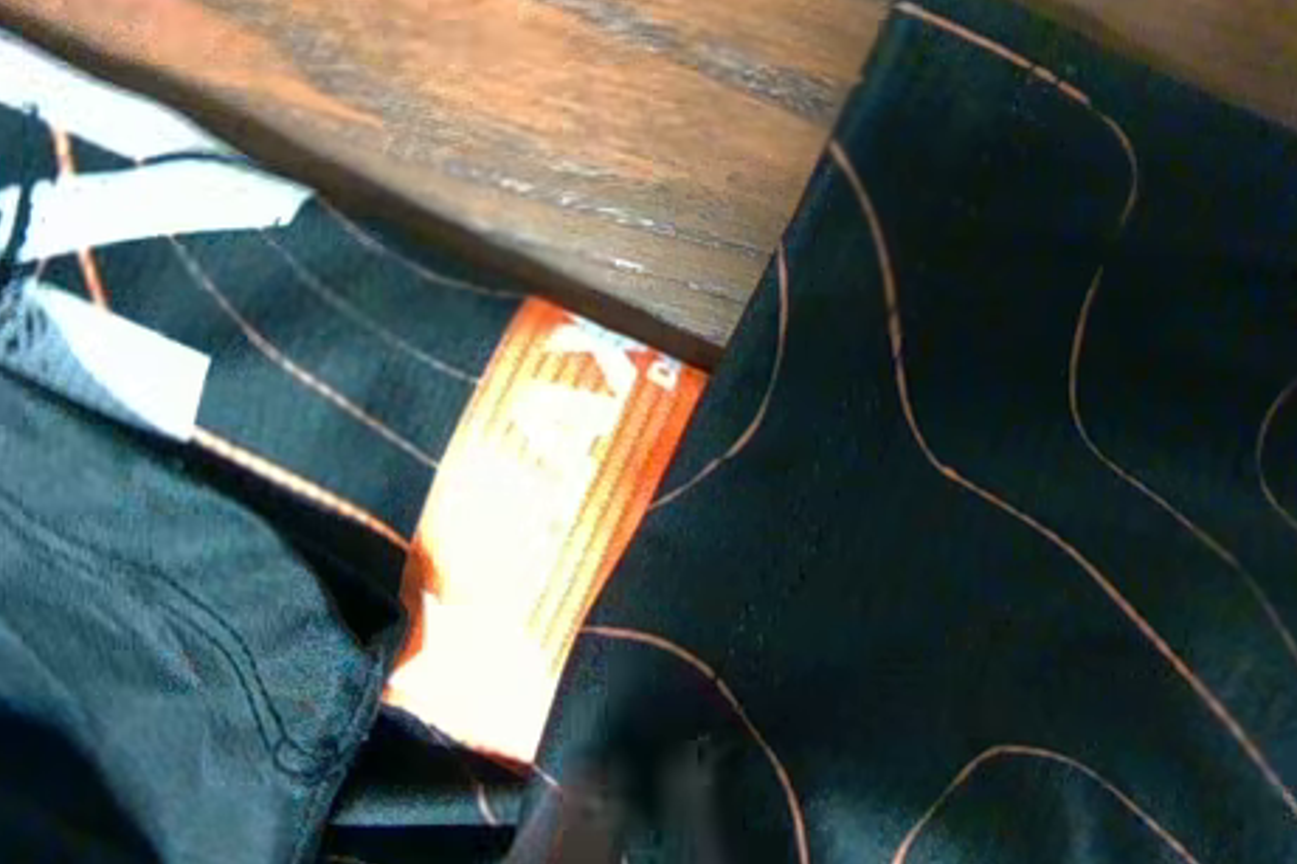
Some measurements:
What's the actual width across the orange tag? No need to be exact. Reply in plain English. Something like 1 inch.
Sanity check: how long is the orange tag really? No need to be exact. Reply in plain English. Around 2 inches long.
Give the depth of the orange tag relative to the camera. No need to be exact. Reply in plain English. I'd say 4 inches.
